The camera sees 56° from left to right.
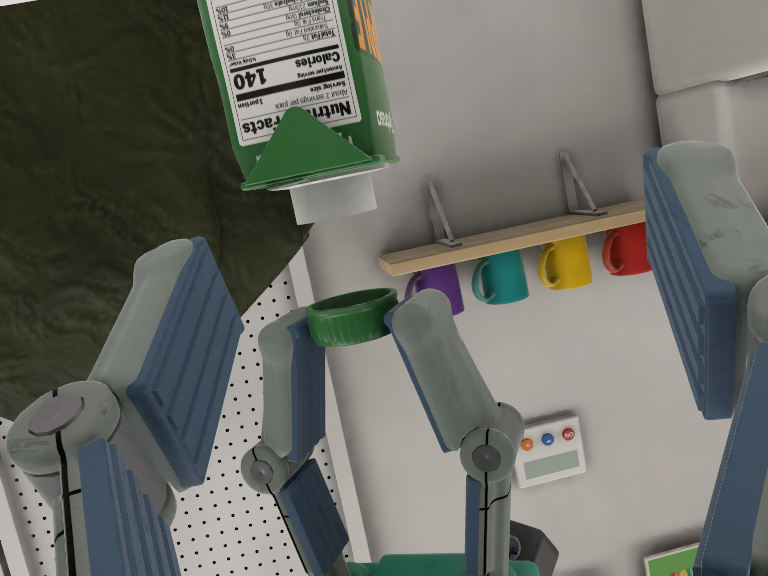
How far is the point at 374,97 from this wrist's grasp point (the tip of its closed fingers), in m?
0.063

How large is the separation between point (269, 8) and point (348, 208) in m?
0.050

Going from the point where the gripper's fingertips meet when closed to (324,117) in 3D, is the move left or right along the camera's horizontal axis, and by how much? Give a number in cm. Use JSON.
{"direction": "left", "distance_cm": 2.1}

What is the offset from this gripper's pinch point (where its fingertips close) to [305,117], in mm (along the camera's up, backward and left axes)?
(36, -38, 25)

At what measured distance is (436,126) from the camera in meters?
1.307

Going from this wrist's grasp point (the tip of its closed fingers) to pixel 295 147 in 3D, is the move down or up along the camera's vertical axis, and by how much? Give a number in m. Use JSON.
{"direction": "up", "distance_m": 0.029}

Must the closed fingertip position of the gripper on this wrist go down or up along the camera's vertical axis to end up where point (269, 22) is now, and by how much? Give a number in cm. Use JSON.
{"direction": "up", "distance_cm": 5.7}

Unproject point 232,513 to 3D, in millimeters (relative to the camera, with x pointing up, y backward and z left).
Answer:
(-409, -1309, 275)

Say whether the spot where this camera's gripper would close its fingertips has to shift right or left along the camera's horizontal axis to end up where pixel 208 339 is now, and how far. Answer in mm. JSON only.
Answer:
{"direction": "left", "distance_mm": 38}

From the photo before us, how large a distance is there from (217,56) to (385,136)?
4.4 centimetres

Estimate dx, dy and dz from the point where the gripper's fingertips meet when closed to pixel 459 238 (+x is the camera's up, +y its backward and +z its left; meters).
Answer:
(0.089, -1.206, -0.132)

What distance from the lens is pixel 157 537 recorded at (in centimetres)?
9.4

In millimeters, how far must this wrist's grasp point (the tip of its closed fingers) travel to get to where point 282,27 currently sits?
72

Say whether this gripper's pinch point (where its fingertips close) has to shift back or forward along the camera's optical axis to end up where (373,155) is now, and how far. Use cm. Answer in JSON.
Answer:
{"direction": "forward", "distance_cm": 4.0}

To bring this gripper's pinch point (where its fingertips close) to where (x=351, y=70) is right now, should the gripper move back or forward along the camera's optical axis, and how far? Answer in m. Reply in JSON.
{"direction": "forward", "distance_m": 0.036}

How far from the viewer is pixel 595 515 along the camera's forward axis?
1447mm

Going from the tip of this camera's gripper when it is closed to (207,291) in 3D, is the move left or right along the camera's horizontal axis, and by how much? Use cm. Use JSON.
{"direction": "left", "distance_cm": 3.9}

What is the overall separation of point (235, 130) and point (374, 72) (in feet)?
0.121

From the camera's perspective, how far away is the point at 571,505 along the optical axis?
1.437 metres

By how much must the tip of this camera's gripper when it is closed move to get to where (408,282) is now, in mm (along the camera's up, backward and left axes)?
(7, -1109, -35)
